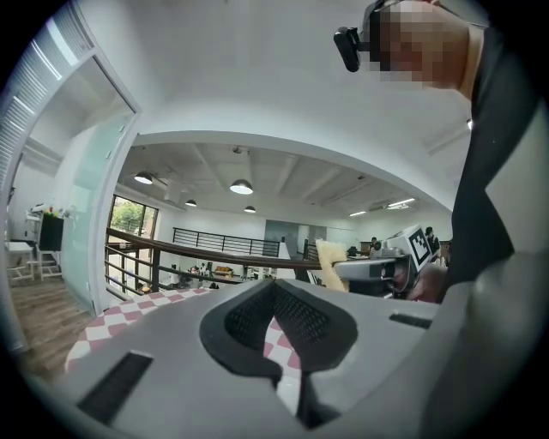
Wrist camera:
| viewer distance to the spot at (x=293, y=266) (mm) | 1058 |
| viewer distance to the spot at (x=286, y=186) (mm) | 4804 |
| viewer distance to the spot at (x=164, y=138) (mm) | 1083 |
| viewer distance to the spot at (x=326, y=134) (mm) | 1211 |
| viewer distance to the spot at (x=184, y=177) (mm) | 4202 |
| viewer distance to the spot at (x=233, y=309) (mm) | 64 |
